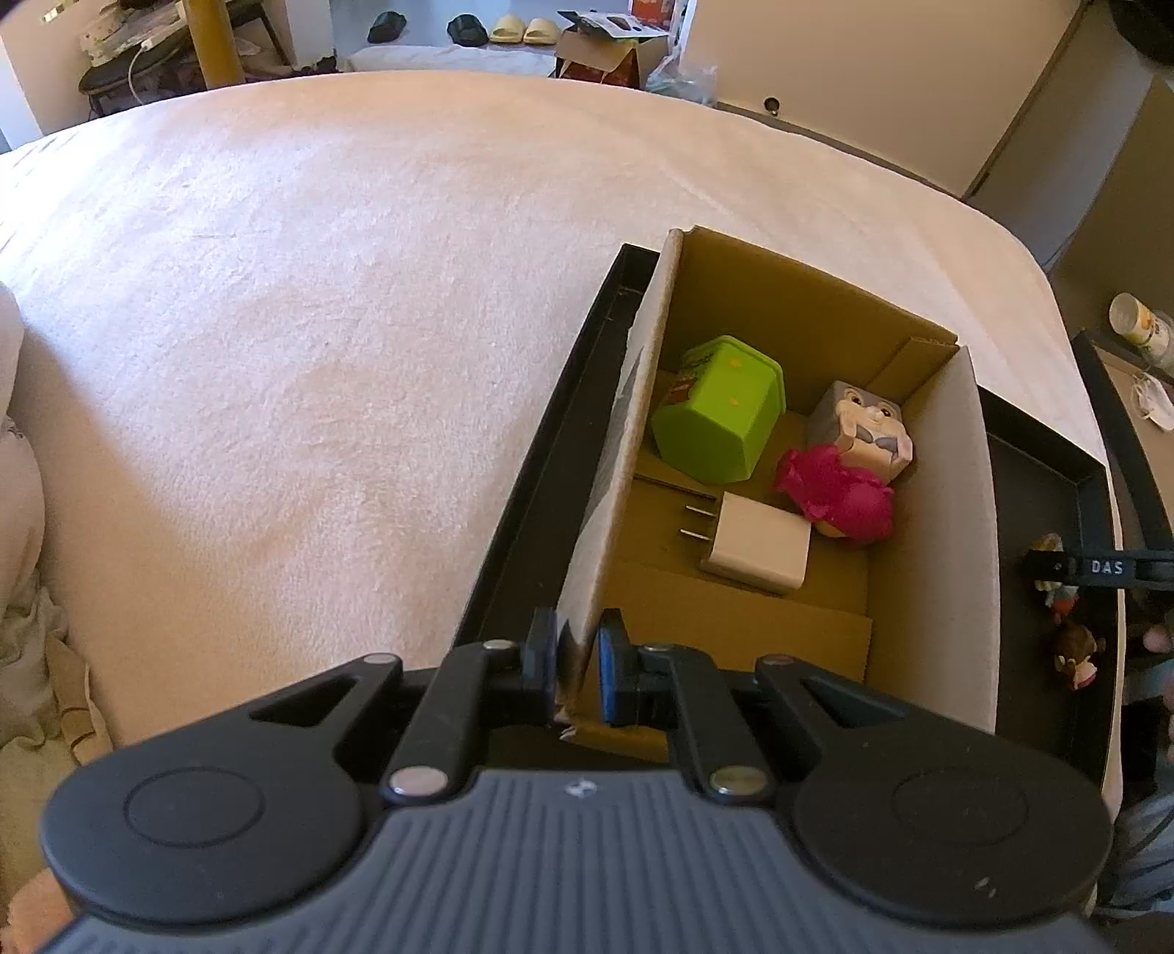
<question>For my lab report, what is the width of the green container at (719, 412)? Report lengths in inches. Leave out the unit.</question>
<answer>1.9</answer>
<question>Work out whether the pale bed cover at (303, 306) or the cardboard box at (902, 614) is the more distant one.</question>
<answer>pale bed cover</answer>
